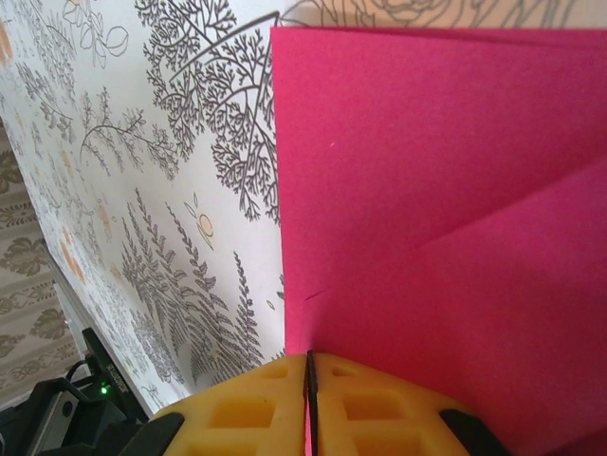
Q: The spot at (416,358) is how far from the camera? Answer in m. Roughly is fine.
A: Around 0.07 meters.
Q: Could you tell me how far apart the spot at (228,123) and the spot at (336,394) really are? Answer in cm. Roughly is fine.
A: Around 6 centimeters.
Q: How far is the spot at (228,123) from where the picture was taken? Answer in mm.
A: Around 89 millimeters.
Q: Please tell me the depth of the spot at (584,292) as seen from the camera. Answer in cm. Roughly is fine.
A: Around 4 centimeters.
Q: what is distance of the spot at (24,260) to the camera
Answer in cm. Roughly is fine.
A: Around 57 centimeters.
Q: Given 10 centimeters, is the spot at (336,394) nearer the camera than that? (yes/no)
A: Yes.
